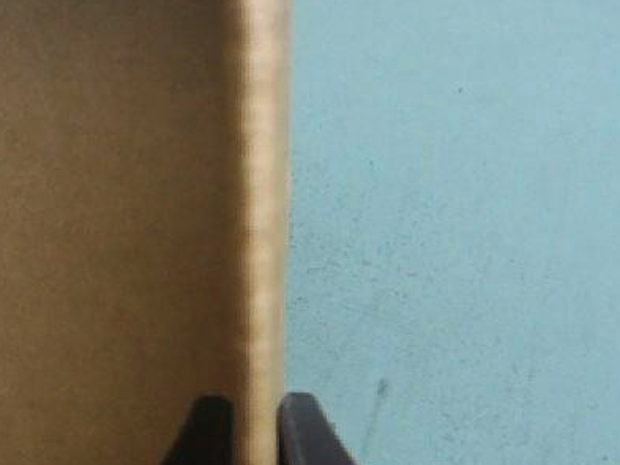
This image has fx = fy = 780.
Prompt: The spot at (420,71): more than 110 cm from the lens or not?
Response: no

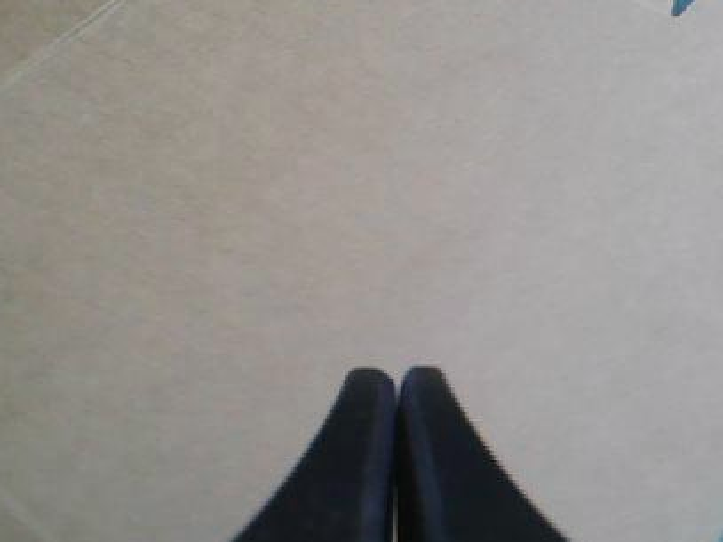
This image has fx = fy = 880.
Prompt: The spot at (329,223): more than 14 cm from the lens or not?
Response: yes

